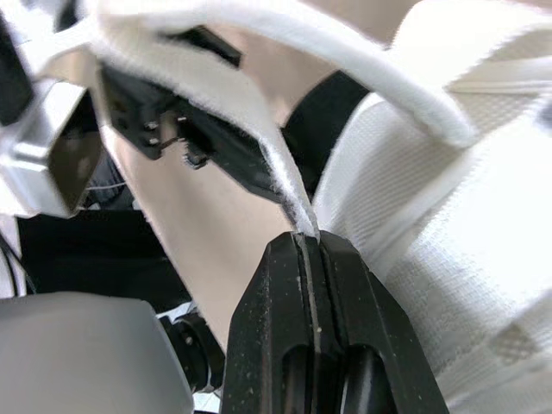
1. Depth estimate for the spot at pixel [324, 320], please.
6.1 cm
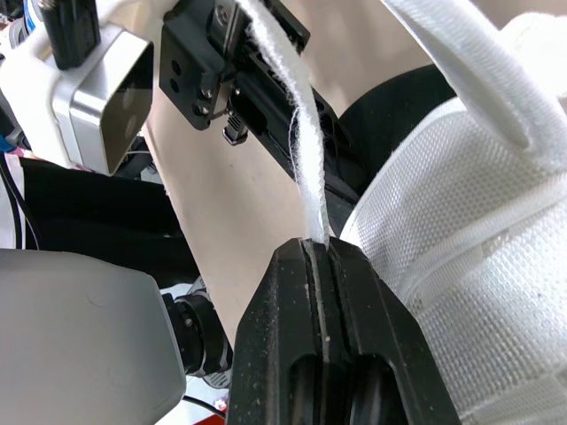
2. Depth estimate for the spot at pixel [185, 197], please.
29.4 cm
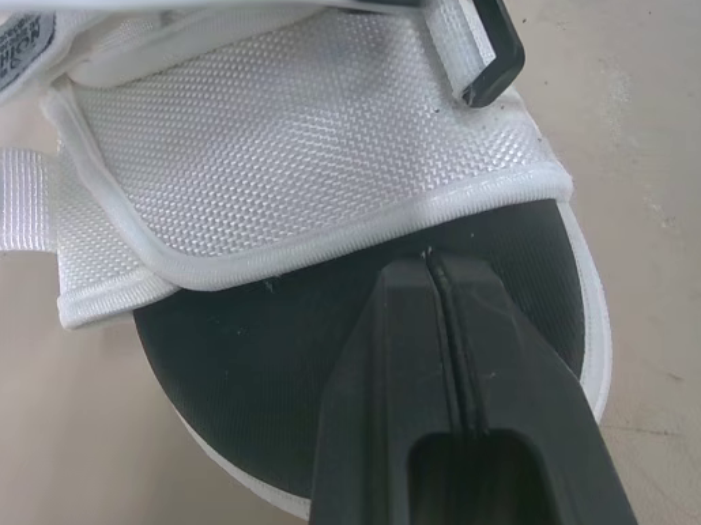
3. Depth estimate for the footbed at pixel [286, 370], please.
10.3 cm
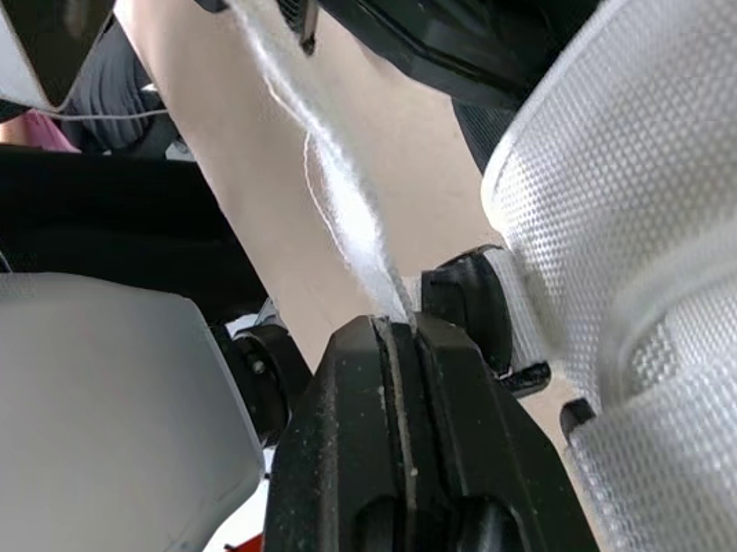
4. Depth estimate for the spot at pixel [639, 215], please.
8.0 cm
